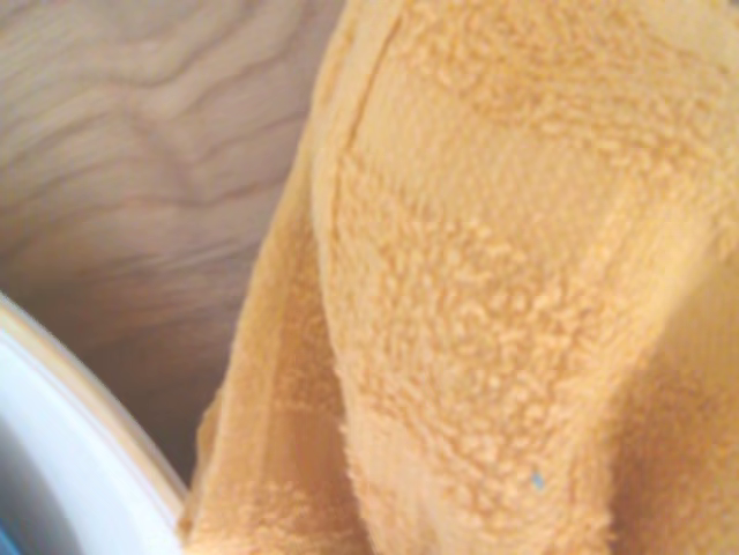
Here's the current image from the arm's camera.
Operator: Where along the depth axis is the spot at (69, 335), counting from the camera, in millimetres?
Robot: approx. 149 mm
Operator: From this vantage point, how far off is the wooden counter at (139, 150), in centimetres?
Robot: approx. 13.7 cm
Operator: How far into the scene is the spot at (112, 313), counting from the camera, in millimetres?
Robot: approx. 147 mm
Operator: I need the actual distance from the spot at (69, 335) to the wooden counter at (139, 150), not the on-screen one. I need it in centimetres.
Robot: approx. 4.3 cm
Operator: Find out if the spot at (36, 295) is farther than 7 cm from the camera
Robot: yes
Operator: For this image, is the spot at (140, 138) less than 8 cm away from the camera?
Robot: no
